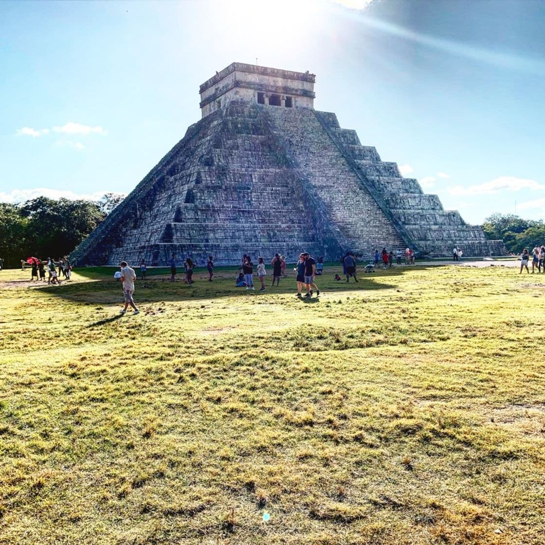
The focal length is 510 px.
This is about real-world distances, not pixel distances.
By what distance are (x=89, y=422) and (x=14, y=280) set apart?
23.2 metres

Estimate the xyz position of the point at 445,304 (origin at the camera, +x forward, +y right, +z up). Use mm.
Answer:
(12781, 4334, -808)

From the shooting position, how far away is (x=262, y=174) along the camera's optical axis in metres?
35.8

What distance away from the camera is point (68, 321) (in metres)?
11.7

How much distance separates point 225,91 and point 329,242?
17.6 m

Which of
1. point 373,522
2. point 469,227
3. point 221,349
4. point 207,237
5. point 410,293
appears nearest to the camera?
point 373,522

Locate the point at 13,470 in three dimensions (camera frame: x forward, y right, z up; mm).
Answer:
(4832, -2447, -1868)

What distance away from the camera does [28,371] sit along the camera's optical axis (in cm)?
741

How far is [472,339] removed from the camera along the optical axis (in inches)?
348

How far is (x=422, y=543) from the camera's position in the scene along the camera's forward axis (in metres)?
3.77

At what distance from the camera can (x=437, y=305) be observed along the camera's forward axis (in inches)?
500

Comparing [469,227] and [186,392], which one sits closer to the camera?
[186,392]

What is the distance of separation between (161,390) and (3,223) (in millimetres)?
51110

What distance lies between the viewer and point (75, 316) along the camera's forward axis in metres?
12.4

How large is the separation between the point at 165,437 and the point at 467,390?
12.2ft

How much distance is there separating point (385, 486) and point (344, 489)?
14.0 inches

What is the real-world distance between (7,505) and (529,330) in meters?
8.51

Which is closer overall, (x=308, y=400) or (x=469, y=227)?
(x=308, y=400)

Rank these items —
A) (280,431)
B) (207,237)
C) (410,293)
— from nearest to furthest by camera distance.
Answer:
(280,431)
(410,293)
(207,237)

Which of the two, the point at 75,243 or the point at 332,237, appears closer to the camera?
the point at 332,237

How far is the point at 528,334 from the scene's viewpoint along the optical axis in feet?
29.5

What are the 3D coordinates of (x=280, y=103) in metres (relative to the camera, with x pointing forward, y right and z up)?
(43.06, 0.63, 14.23)

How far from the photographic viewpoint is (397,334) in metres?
9.40
